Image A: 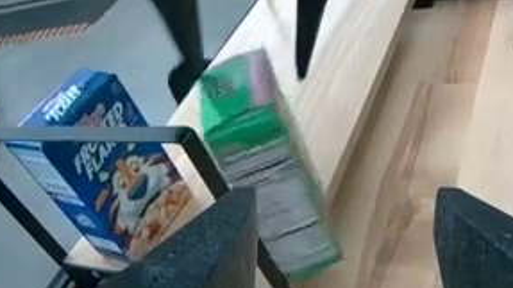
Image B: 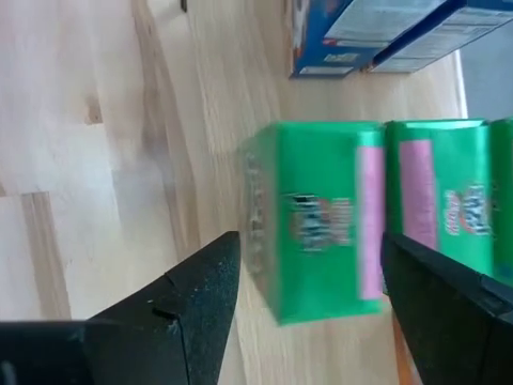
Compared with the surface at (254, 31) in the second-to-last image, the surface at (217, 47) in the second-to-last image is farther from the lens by 205.9 centimetres.
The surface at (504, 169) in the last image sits 13.9 centimetres from the camera.
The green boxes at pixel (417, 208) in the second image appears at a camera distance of 12.5 centimetres.
